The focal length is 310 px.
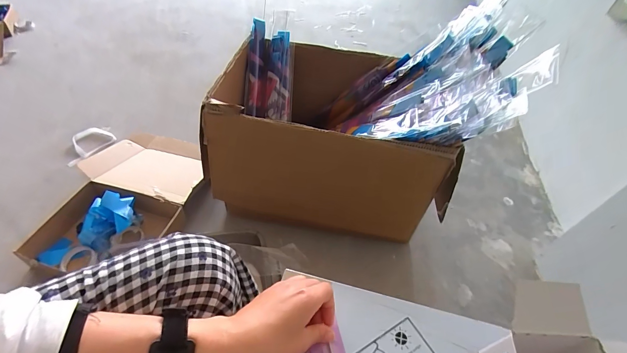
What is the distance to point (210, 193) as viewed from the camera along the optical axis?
926 millimetres

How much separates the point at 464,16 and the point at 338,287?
0.824 meters

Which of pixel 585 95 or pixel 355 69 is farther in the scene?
pixel 585 95

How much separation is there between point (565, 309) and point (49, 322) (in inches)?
17.20

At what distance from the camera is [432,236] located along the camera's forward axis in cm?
104.8

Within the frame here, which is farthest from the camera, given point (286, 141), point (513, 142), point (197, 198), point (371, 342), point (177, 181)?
point (513, 142)

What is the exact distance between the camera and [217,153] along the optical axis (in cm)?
80.1

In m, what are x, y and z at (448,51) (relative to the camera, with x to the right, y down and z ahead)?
(0.354, -0.327, 0.812)

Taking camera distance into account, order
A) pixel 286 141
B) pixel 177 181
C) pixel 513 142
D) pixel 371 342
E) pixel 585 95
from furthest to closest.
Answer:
1. pixel 513 142
2. pixel 585 95
3. pixel 177 181
4. pixel 286 141
5. pixel 371 342

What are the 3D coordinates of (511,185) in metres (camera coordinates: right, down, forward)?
(0.801, 0.037, 1.255)

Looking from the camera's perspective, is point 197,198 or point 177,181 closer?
point 197,198

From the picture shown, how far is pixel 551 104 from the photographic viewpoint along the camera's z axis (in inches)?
50.91

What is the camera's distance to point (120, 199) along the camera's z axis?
2.962 ft

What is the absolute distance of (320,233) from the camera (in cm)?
95.6

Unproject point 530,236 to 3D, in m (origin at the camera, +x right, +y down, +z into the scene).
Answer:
(0.725, 0.200, 1.040)

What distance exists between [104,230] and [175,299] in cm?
73.1

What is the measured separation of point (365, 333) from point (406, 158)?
0.464 m

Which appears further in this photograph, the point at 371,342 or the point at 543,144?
the point at 543,144

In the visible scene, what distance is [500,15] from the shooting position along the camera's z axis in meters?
0.768

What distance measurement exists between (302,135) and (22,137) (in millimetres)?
1769

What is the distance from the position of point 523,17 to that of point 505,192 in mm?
721

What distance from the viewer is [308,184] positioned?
2.709 ft

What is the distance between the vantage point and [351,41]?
193.7cm
